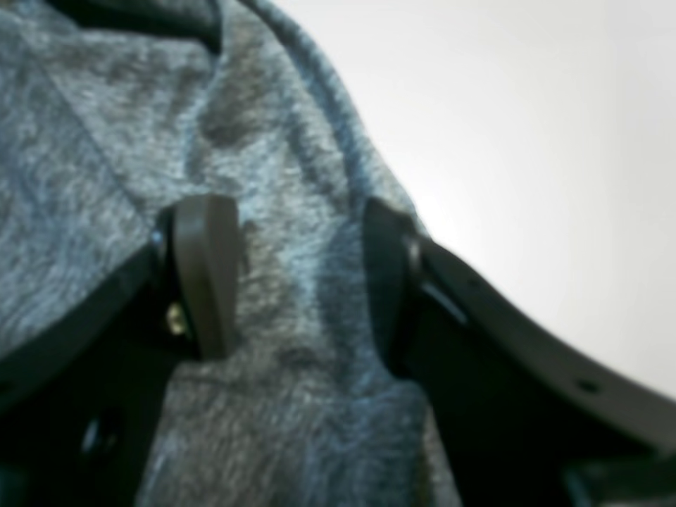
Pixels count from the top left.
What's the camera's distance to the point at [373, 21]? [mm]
Estimated at 145mm.

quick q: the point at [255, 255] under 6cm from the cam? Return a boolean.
False

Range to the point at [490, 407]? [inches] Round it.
Close to 3in.

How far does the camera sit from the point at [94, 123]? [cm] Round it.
Approximately 11cm.

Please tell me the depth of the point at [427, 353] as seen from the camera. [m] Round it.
Maybe 0.09m.

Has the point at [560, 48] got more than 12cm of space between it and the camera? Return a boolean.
True

